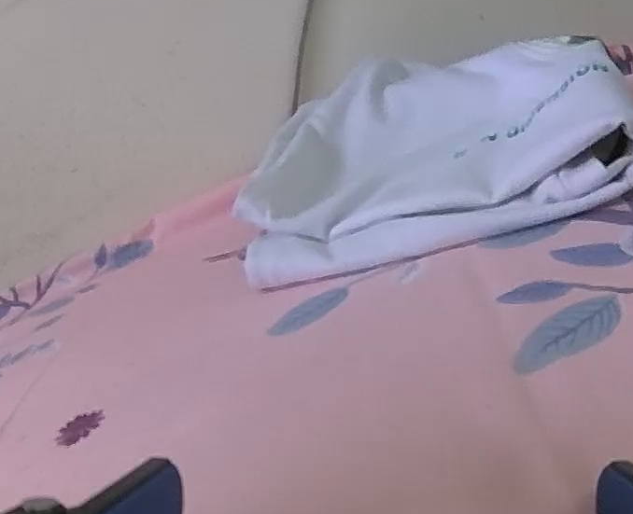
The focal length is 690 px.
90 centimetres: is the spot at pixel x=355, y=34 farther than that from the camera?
no
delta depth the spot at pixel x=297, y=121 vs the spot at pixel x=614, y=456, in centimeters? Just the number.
30.8
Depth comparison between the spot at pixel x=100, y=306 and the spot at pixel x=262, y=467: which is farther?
spot at pixel x=100, y=306
